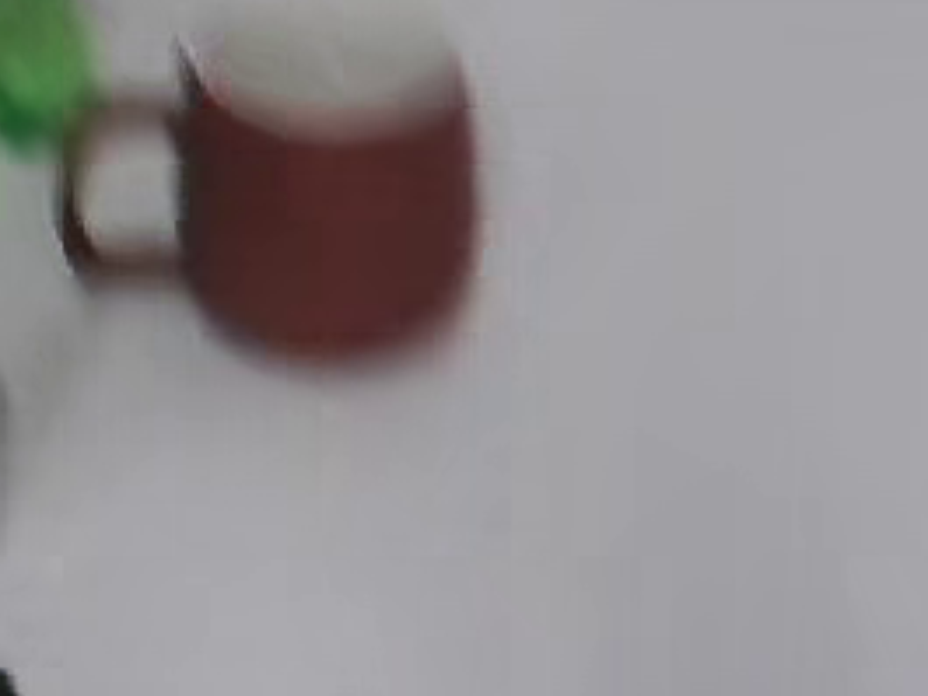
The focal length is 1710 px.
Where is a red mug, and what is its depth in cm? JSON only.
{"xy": [320, 131], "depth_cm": 42.5}
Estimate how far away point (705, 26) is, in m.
0.637
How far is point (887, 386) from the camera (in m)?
0.496
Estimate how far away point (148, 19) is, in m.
0.626
